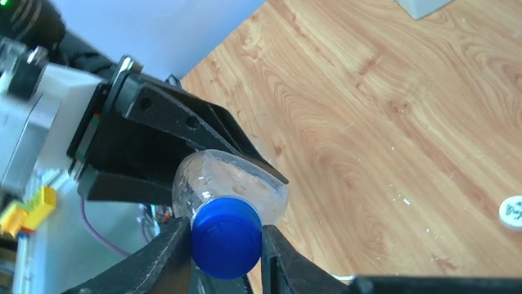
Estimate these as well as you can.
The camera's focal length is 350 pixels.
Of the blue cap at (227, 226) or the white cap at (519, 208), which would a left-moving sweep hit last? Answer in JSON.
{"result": "the blue cap"}

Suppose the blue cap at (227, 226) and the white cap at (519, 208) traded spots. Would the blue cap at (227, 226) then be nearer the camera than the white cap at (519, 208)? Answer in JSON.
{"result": "no"}

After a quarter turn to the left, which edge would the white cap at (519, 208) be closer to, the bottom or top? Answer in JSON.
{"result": "top"}

